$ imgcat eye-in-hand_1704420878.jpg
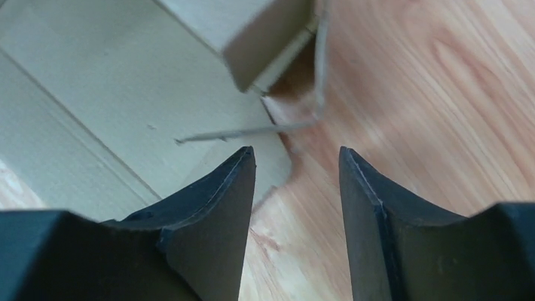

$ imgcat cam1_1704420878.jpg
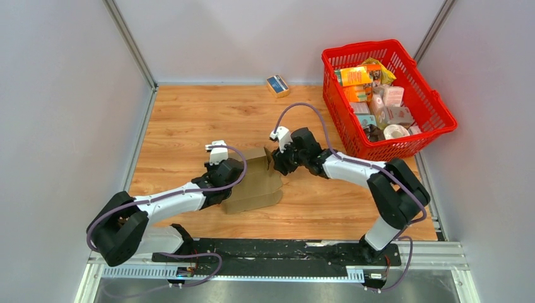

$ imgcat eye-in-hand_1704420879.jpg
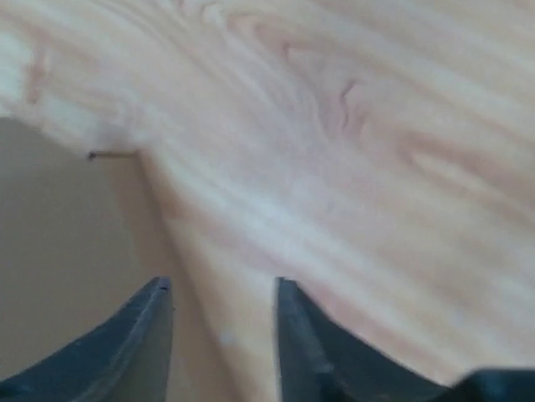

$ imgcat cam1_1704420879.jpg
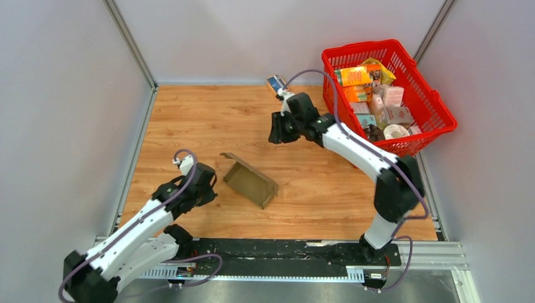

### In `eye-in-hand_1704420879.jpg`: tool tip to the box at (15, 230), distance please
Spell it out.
one hundred twenty-three millimetres

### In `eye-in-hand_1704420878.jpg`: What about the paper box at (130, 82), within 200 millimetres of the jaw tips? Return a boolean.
true

